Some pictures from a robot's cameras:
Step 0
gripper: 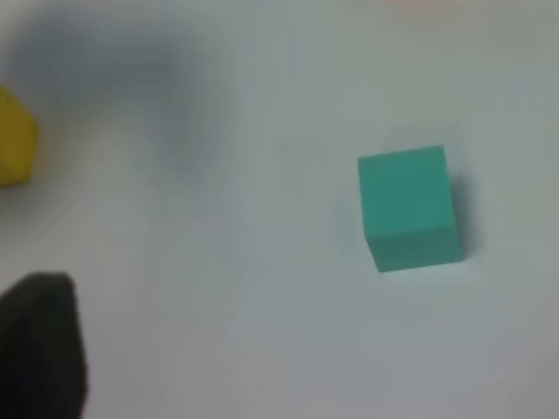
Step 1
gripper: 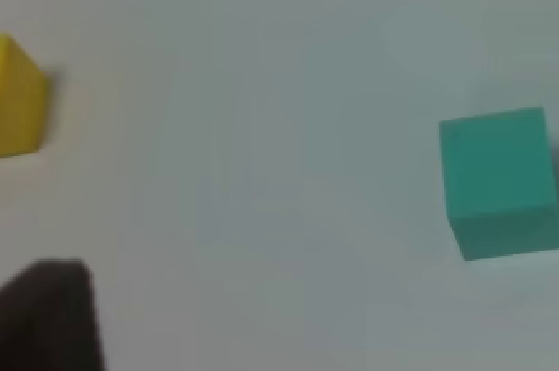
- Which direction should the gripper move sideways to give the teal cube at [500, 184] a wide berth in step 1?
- Left
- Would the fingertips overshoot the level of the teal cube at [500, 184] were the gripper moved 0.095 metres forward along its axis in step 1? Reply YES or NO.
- NO
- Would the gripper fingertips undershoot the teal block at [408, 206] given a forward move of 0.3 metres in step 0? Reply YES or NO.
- NO
